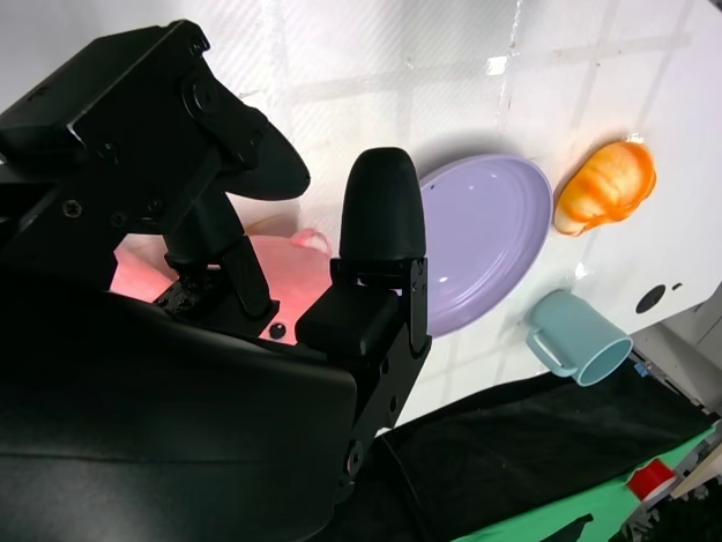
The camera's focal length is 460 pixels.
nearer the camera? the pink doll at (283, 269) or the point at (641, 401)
The pink doll at (283, 269), I think.

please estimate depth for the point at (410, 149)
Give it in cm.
Close to 33.8 cm.

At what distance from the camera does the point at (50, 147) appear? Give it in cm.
7.4 cm from the camera.

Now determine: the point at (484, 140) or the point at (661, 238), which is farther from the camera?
The point at (661, 238).

